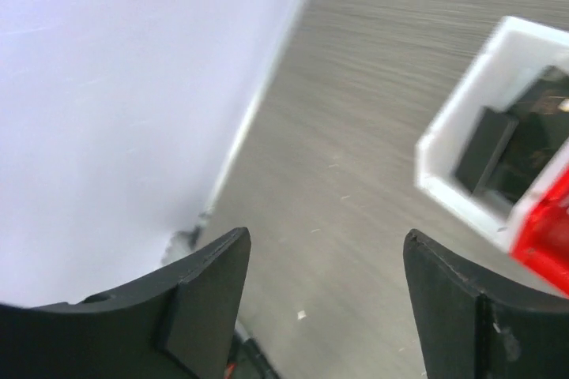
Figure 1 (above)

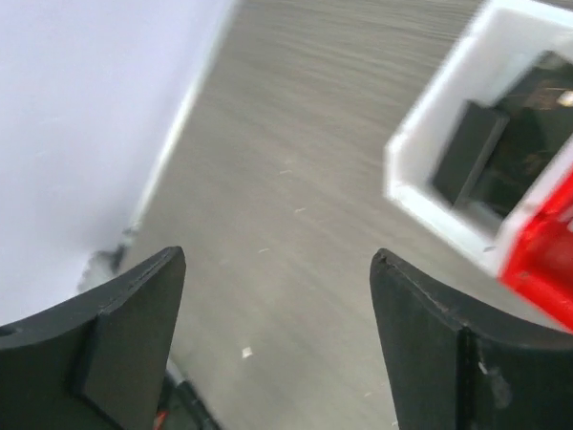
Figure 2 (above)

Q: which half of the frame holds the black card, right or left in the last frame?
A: Right
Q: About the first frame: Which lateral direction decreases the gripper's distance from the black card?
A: Right
